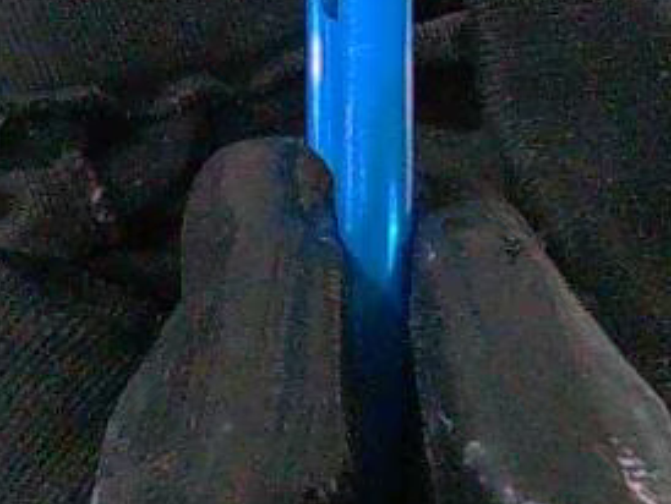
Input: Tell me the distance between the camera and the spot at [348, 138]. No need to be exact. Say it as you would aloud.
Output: eighty-six millimetres
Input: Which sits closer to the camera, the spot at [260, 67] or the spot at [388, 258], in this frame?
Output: the spot at [388, 258]
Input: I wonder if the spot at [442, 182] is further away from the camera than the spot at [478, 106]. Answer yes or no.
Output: no
